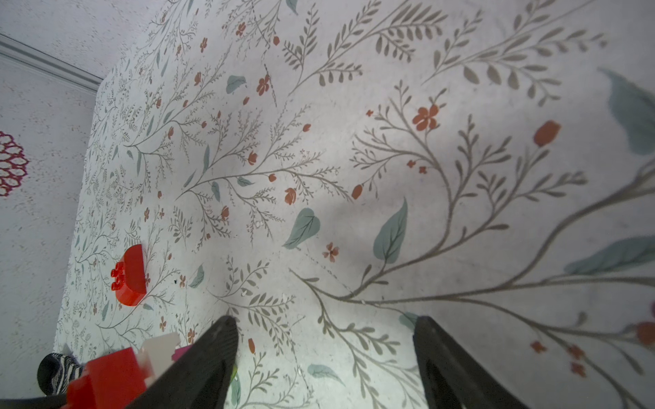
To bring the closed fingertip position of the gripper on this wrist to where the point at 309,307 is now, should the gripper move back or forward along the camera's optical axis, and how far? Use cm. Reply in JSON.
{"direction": "forward", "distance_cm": 4.9}

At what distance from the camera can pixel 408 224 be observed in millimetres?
118

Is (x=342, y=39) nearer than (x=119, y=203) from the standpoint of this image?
Yes

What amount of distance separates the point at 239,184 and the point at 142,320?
0.216 metres

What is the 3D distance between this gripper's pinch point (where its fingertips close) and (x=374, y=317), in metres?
0.037

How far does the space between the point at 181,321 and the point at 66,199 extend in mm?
614

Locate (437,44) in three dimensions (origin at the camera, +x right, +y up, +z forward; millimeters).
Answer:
(60, 77, 121)

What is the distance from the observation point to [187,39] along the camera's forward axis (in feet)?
1.004

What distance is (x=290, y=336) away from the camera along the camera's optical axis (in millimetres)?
150

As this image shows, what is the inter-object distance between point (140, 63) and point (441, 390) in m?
0.570

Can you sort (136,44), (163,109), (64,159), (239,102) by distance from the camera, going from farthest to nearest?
(64,159)
(136,44)
(163,109)
(239,102)

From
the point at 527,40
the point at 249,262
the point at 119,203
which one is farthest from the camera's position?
the point at 119,203

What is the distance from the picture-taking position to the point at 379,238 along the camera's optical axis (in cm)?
12.5

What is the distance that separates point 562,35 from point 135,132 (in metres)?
0.496

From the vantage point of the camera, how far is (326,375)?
13.2cm

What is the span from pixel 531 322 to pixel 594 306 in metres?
0.019

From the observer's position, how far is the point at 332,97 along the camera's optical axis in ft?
0.512

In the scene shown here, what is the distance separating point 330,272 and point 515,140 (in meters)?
0.110

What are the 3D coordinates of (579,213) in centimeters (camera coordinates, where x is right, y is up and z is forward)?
(9.4, -0.5, 8.4)

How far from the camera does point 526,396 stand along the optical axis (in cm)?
8.6

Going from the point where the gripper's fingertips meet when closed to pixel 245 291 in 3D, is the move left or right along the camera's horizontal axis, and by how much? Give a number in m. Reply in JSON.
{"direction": "left", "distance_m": 0.063}

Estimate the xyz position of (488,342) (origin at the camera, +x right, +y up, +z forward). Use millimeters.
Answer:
(67, -55, 94)

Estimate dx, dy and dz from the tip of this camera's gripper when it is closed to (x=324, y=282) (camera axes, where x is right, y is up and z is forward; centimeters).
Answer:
(-0.1, 0.3, 4.6)

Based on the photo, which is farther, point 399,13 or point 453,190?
point 399,13

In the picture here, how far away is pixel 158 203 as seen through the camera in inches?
11.42

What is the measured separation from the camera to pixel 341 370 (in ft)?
0.418

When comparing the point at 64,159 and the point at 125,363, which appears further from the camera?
the point at 64,159
